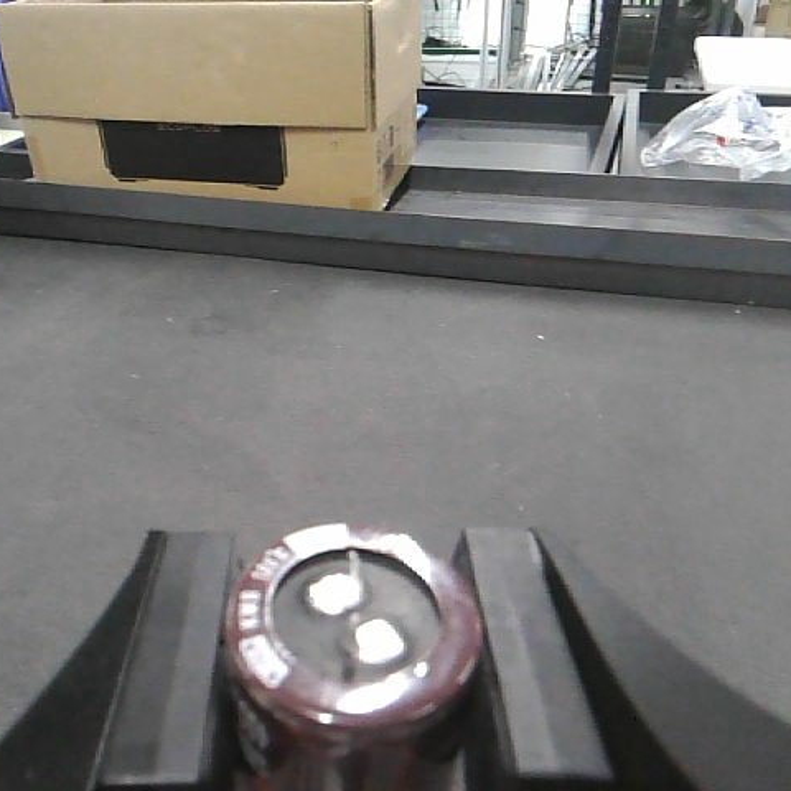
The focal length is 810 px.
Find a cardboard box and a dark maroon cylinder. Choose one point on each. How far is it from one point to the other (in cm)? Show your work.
Cardboard box: at (206, 91), depth ≈ 96.3 cm
Dark maroon cylinder: at (355, 633), depth ≈ 9.2 cm
Offset in the image plane ≈ 39.3 cm
Depth offset = 96.3 − 9.2 = 87.1 cm
Straight-line distance = √(offset in the image plane² + depth offset²) = √(39.3² + 87.1²) = 95.6 cm
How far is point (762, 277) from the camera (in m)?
0.869
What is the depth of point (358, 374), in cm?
79.1
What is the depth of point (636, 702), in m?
0.076
